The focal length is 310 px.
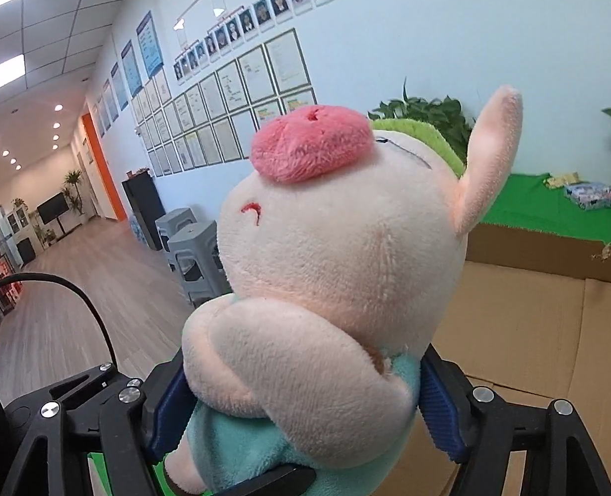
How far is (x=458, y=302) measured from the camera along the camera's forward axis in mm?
437

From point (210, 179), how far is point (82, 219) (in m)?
5.174

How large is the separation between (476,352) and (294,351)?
0.408 m

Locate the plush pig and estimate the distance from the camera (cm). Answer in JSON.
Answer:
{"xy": [346, 253], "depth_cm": 7.8}

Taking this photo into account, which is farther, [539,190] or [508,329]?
[539,190]

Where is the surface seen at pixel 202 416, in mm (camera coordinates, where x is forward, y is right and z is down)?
(84, -34, 55)

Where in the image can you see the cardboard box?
(579, 353)

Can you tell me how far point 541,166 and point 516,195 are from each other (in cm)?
21.8

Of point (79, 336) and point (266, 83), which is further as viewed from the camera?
point (79, 336)

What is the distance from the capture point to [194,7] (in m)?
1.537

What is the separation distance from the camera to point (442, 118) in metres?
1.041

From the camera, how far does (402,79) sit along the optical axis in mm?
1091

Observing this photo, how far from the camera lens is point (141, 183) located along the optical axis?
3146mm

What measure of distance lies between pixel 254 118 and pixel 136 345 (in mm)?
1738

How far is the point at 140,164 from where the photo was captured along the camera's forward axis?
3.223m

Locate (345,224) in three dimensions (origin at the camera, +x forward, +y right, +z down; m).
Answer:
(0.080, 0.011, -0.006)

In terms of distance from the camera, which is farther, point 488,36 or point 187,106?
point 187,106

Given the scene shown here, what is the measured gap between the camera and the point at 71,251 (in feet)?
14.437

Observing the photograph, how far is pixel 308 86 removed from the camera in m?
1.401
